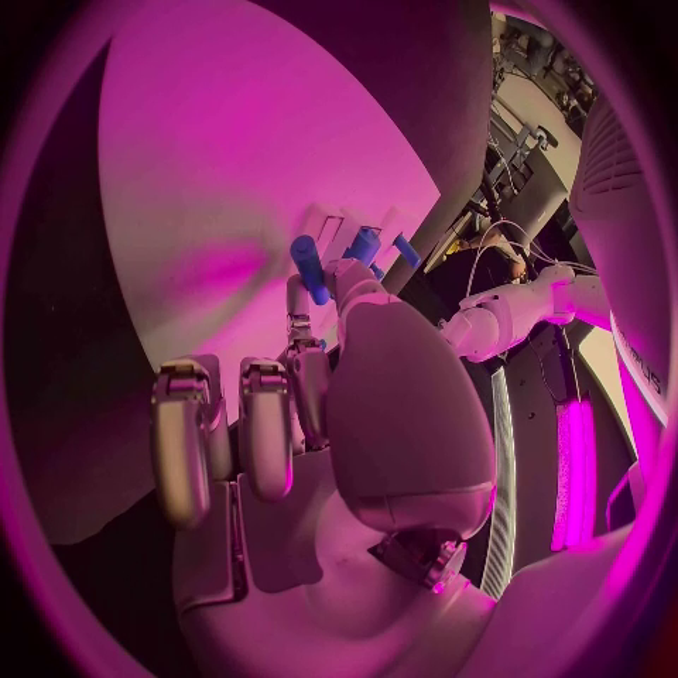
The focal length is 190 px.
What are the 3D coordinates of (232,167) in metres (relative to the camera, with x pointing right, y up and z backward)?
(-0.043, 0.058, -0.061)

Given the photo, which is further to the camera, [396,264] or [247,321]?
[396,264]

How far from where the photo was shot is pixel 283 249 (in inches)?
4.78

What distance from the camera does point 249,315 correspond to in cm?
14.3

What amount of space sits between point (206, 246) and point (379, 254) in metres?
0.207

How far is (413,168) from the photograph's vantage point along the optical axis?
0.154m

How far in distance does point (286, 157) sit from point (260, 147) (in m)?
0.015

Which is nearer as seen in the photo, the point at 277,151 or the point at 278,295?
the point at 277,151

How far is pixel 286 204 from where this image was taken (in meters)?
0.096

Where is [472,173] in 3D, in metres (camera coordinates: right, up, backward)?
(0.321, 0.308, -0.308)

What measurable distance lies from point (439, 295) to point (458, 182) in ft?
6.701

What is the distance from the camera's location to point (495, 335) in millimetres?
289

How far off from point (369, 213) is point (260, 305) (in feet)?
0.386

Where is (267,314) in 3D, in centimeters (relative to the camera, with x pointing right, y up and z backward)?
(-5.9, 1.7, -16.1)

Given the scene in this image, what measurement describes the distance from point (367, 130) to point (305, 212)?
5.9 cm

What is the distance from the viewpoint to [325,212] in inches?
4.30

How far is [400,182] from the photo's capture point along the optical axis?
0.157 m

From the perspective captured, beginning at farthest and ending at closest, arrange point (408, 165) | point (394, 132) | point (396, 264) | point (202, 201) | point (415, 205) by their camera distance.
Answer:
1. point (396, 264)
2. point (415, 205)
3. point (408, 165)
4. point (394, 132)
5. point (202, 201)

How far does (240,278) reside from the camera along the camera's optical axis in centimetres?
11.0

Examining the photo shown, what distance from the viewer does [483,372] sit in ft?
6.689

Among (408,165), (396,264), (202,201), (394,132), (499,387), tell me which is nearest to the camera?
(202,201)

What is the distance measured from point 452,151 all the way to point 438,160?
4.1 centimetres

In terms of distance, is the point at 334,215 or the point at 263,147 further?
the point at 334,215
